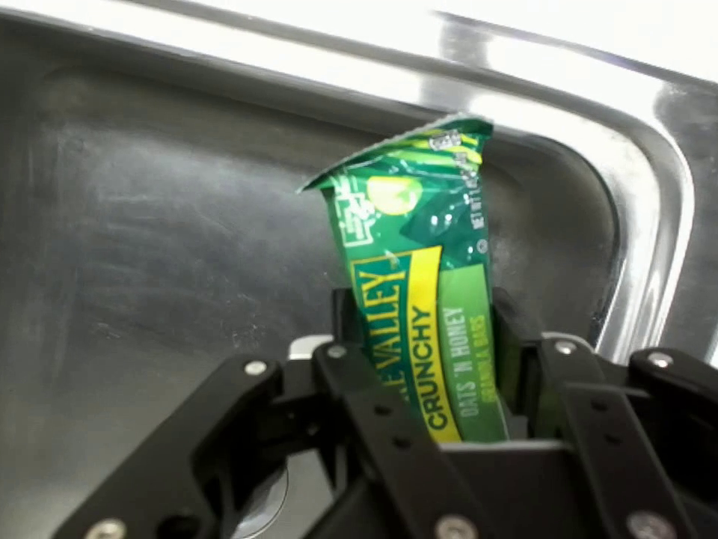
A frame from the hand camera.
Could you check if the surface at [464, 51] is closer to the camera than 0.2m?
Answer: No.
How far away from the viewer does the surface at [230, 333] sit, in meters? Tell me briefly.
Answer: Depth: 0.396m.
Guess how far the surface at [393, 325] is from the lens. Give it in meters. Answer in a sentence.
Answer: That's 0.152m.
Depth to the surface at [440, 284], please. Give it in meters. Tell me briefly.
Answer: 0.151m, roughly.
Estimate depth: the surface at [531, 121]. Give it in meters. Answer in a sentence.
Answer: It's about 0.250m away.
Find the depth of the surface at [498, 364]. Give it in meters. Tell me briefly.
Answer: 0.155m, roughly.
